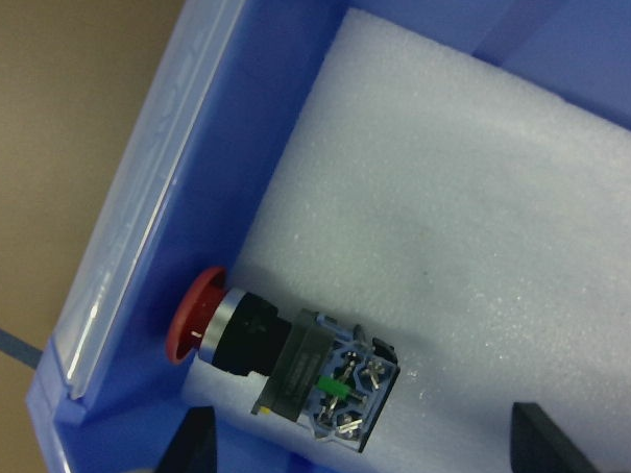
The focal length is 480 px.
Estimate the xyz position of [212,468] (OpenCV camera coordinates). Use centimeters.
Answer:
(-3.0, 6.8, 14.1)

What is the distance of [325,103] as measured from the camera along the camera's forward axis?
19.4 centimetres

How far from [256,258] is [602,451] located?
6.29 inches

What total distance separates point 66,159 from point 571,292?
227 millimetres

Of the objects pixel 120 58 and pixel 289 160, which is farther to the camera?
pixel 120 58

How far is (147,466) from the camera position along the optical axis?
160 mm

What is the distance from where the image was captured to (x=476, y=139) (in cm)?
19.0

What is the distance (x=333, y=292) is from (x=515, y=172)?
0.283 feet

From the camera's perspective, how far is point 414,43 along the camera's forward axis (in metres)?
0.19

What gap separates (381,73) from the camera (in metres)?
0.19

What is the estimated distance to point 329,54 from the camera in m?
0.19

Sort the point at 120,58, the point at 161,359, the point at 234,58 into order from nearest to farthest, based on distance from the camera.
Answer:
the point at 234,58, the point at 161,359, the point at 120,58

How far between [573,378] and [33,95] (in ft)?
0.87

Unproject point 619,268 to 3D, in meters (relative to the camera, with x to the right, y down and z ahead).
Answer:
(0.119, 0.012, 0.188)

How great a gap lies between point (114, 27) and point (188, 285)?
128 mm

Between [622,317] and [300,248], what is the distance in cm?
13.0

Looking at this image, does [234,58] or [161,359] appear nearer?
[234,58]

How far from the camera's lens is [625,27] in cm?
12.9

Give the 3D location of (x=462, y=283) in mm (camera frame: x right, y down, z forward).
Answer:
(59, 19, 192)

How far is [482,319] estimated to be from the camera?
19.2cm

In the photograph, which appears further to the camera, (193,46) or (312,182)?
(312,182)

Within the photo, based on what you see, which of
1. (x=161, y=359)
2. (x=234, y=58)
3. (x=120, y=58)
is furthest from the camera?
(x=120, y=58)

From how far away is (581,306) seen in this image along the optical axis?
189 mm
